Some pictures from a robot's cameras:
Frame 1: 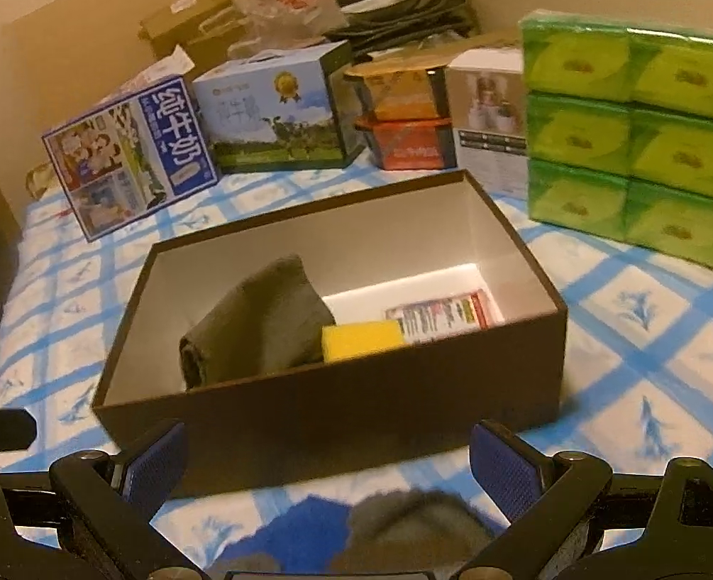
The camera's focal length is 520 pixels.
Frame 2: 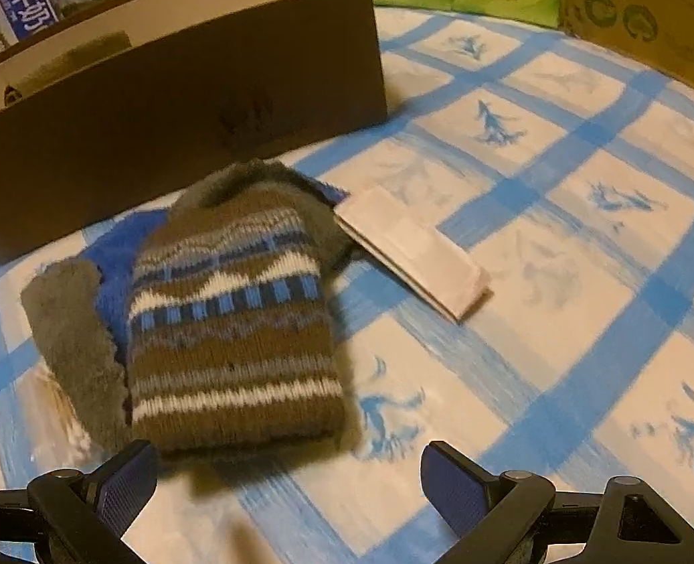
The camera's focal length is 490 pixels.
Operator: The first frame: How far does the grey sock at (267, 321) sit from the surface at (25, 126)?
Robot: 1.480 metres
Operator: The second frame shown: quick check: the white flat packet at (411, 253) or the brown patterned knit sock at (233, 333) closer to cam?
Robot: the brown patterned knit sock
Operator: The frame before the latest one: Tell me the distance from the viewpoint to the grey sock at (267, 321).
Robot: 0.484 metres
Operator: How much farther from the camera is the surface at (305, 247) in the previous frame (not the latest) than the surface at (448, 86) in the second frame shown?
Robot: 0.154 metres
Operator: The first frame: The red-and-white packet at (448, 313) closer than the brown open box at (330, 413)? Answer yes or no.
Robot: no
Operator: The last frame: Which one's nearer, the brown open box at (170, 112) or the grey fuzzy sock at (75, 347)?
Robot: the grey fuzzy sock
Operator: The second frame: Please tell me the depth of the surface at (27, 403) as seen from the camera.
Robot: 0.245 metres
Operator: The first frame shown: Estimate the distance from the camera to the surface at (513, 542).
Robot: 0.066 metres
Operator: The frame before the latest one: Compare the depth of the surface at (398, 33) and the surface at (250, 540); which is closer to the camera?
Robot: the surface at (250, 540)
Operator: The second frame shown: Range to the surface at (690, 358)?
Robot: 0.211 metres
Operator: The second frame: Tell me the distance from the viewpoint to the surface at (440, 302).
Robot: 0.244 metres
